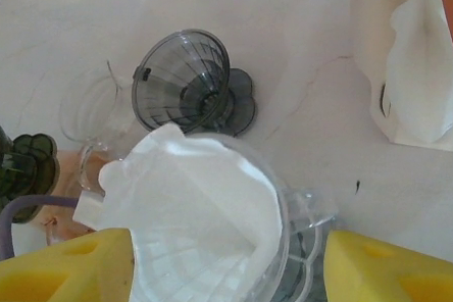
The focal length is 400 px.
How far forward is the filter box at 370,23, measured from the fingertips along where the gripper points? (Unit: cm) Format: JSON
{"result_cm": 21.1}
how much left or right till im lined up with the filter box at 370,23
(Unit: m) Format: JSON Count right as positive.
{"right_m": 0.101}
